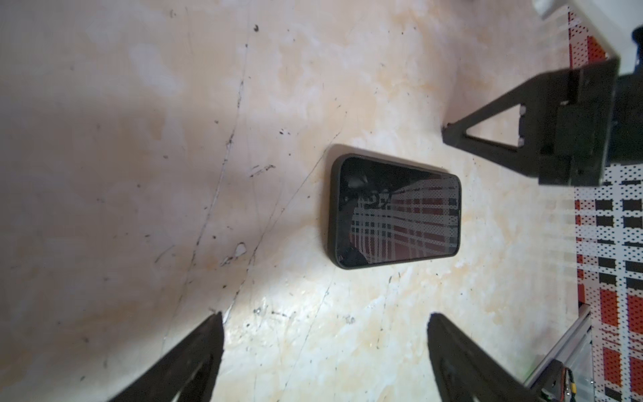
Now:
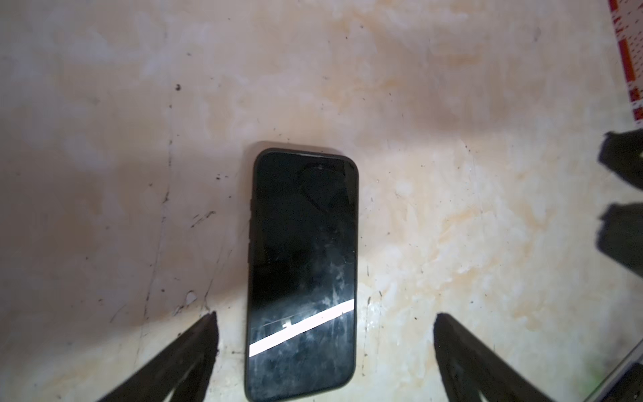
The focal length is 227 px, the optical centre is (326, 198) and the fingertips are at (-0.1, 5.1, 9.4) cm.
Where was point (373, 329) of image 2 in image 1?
[390, 307]
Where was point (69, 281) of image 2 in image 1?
[116, 208]
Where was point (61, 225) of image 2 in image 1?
[116, 143]
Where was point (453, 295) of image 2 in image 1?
[449, 285]
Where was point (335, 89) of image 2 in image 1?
[388, 78]
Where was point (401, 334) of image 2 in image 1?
[410, 314]
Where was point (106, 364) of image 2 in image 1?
[145, 309]
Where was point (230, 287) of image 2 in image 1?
[278, 245]
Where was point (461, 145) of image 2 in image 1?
[470, 156]
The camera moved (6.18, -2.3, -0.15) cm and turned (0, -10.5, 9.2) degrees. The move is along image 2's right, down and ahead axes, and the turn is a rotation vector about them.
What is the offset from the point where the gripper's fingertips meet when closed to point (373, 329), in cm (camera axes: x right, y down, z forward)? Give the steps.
Match in image 1: (390, 307)
Lens distortion: small
With the camera's turn undone = (390, 307) rotated by (0, 10.5, -9.2) degrees = (456, 300)
Parallax in x = 456 − 373 = 83 px
Pixels from centre = 456 − 326 = 130 px
Depth = (focal length × move right − pixels from centre × move ahead) / parallax = (227 × 6.18 − 130 × (-0.15)) / 83 = (1402.86 − (-19.5)) / 83 = 1422.36 / 83 = 17.1 cm
Right of the camera ≈ 3.5 cm
Down from the camera ≈ 9.3 cm
From the fingertips = (right, down, depth) − fingertips = (3.5, 9.3, 17.1) − (-0.1, 5.1, 9.4) = (3.6, 4.2, 7.7) cm
Is that point where the fingertips would close? no
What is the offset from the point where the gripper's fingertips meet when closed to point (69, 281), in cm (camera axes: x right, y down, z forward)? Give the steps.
Match in image 1: (116, 208)
Lens distortion: small
With the camera's turn undone = (116, 208) rotated by (0, 10.5, -9.2) degrees = (186, 233)
Parallax in x = 186 − 69 = 117 px
Pixels from centre = 186 − 326 = -140 px
Depth = (focal length × move right − pixels from centre × move ahead) / parallax = (227 × 6.18 − (-140) × (-0.15)) / 117 = (1402.86 − 21) / 117 = 1381.86 / 117 = 11.8 cm
Right of the camera ≈ -13.4 cm
Down from the camera ≈ 4.0 cm
From the fingertips = (right, down, depth) − fingertips = (-13.4, 4.0, 11.8) − (-0.1, 5.1, 9.4) = (-13.3, -1.1, 2.4) cm
Is that point where the fingertips would close? no
